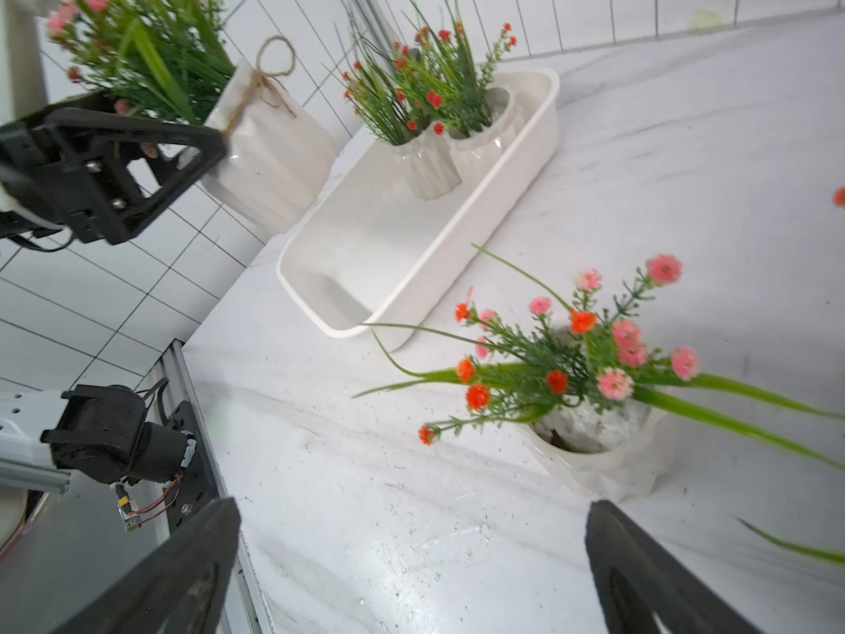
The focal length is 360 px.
- Hey, is the small pot near (475, 150) within 670 millimetres of your fingertips right now? True or false?
- true
- In this picture, the potted gypsophila near (578, 381) is left of the gripper or right?
- Right, I think.
- Tell me the along-axis distance from the gripper's tips to the potted gypsophila near (578, 381).
- 71 millimetres along the approach axis.
